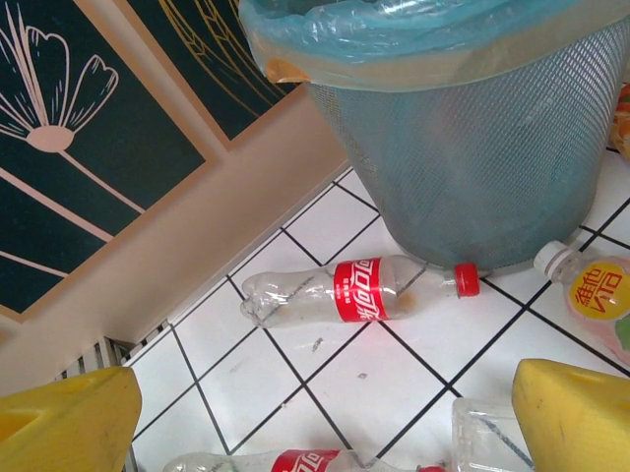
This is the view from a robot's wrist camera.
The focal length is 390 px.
Operator: Could you estimate how far the red-labelled bottle at 359,289 is from the camera?
Robot: 364 mm
Operator: What's the camera's distance to the yellow-labelled bottle at 600,300?
Robot: 272 mm
Operator: Say the depth of the spot at 585,118.
Robot: 247 mm
Operator: Which sits in front relative to the camera, the spot at 445,79 or the bin at 472,147?
Robot: The spot at 445,79
Operator: Report the depth difference of the spot at 164,392 with respect to the spot at 538,40.
Robot: 281 mm
